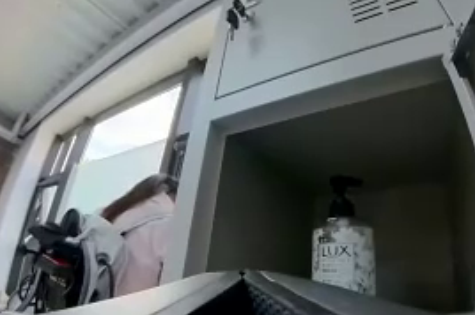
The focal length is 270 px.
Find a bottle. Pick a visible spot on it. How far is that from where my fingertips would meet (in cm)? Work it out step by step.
Where the fingertips would meet: pixel (229, 257), depth ≈ 10.7 cm
Bottle: pixel (341, 253), depth ≈ 25.2 cm
Ahead = object depth − fingertip depth = 25.2 − 10.7 = 14.5 cm
Right of the fingertips ≈ 10.4 cm
Down from the fingertips ≈ 7.2 cm
Straight-line distance = √(ahead² + right² + down²) = √(14.5² + 10.4² + 7.2²) = 19.2 cm
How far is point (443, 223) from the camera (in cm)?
41.7
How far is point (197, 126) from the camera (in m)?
0.310
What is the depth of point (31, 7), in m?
1.745
